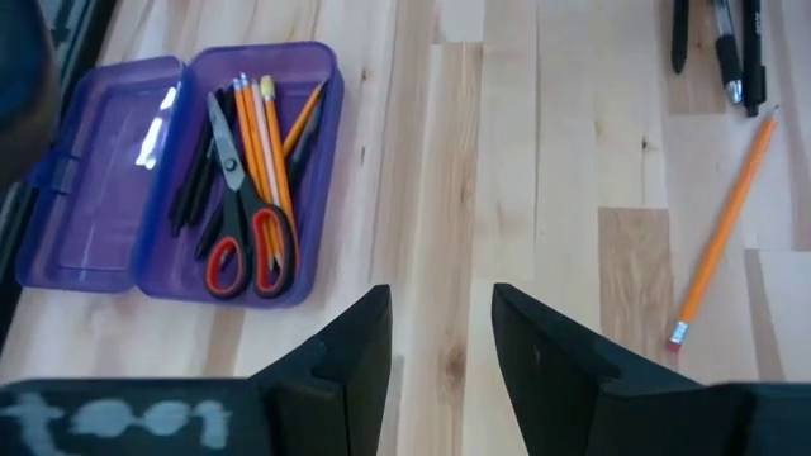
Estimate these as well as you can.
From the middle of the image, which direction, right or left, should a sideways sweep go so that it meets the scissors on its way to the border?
left
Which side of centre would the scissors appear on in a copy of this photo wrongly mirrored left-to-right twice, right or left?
left
